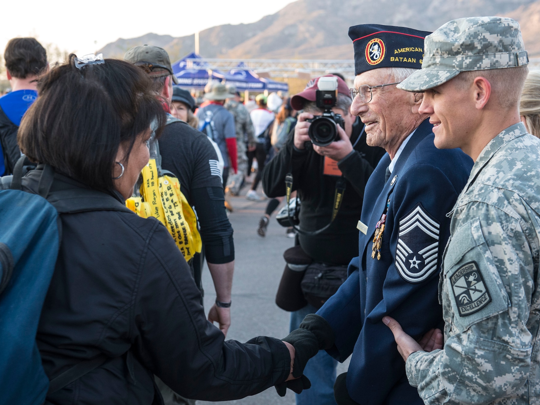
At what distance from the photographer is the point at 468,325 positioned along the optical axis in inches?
45.8

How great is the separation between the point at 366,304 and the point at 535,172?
697 millimetres

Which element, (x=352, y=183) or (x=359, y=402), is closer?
(x=359, y=402)

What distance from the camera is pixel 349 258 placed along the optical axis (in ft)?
8.84

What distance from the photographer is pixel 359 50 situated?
197 centimetres

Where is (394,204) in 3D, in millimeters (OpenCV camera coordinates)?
(382, 5, 1558)

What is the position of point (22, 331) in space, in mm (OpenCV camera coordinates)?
(-542, 283, 1101)

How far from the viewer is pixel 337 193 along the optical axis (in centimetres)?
264

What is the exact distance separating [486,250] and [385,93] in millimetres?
873

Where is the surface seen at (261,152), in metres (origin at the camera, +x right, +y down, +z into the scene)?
(-0.18, -1.09, 10.96)

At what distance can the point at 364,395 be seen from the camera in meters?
1.61

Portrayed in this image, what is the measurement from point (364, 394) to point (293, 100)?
5.70ft

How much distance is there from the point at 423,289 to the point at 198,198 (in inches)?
46.5

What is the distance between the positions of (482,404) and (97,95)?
1207 millimetres

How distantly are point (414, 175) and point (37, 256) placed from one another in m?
1.05

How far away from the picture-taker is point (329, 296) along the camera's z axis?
8.49ft

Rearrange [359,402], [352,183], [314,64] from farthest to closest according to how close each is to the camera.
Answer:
[314,64]
[352,183]
[359,402]

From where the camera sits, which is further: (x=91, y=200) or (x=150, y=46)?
(x=150, y=46)

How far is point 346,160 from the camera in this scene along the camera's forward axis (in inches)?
97.9

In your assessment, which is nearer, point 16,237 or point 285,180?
point 16,237

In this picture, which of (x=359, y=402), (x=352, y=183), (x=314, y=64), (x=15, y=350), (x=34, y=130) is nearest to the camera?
(x=15, y=350)

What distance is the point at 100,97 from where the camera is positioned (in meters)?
1.30

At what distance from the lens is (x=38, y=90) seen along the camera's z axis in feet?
4.44
